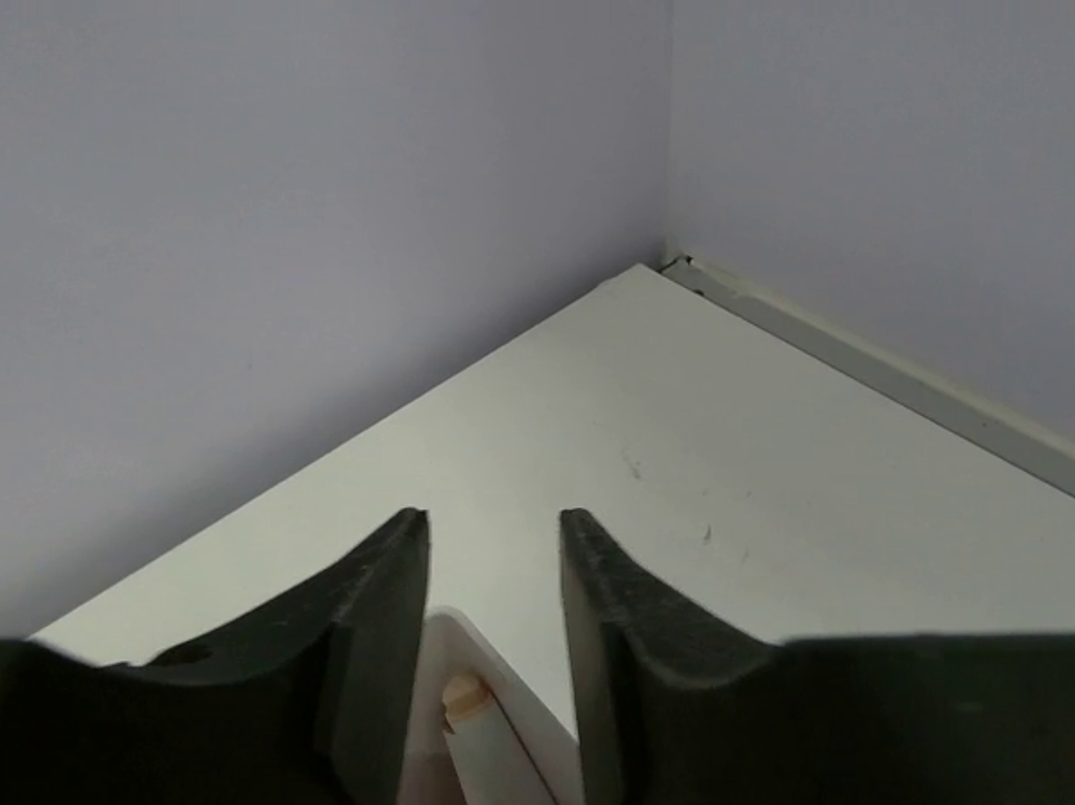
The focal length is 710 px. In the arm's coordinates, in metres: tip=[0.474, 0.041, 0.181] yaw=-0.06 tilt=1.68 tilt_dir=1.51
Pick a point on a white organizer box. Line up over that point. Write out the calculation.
White organizer box: at (460, 634)
Where the gripper would land: (540, 793)
Error right in the picture: about -0.012 m
Error up in the picture: about -0.003 m
Picture right, in the arm's axes = (cos(yaw), sin(yaw)) = (cos(-0.06), sin(-0.06)) = (0.998, -0.060)
Picture up, in the arm's axes = (-sin(yaw), cos(yaw)) = (0.060, 0.998)
Move = error right * picture right + error up * picture up = -0.012 * (0.998, -0.060) + (-0.003) * (0.060, 0.998) = (-0.012, -0.002) m
Target = tip + move = (0.474, 0.041) + (-0.012, -0.002) = (0.462, 0.039) m
Length of the move = sqrt((-0.012)^2 + (-0.002)^2) = 0.012 m
Already lined up (within 0.02 m)? 0.012 < 0.02, so yes
